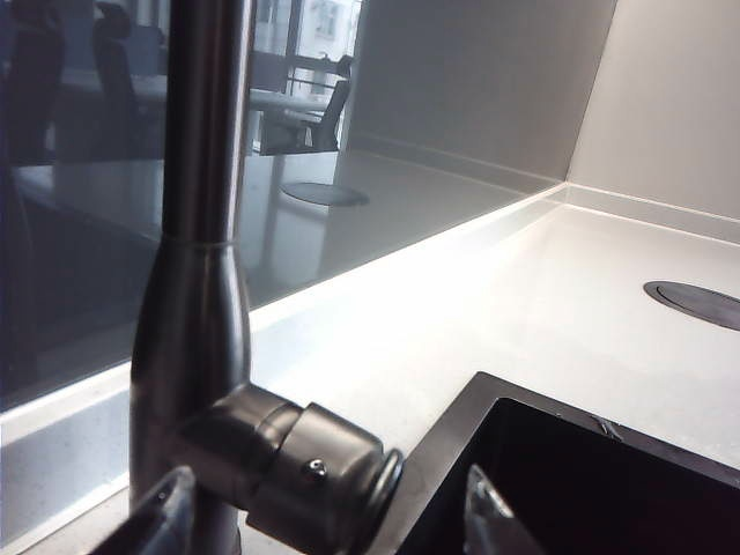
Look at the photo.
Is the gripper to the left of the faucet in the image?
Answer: Nope
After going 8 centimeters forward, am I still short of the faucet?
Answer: Nope
